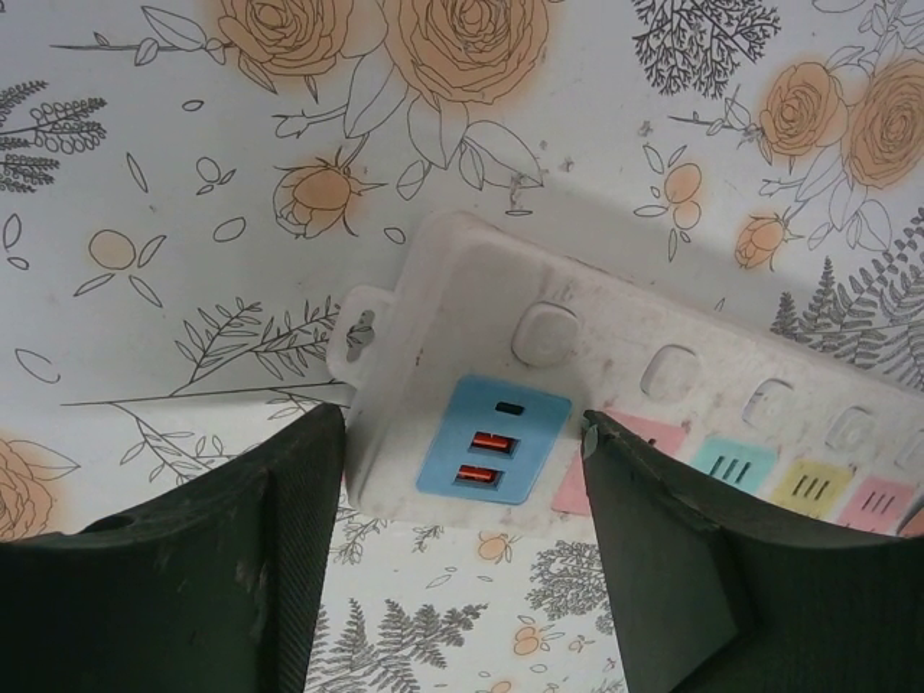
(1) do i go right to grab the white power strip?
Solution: Yes
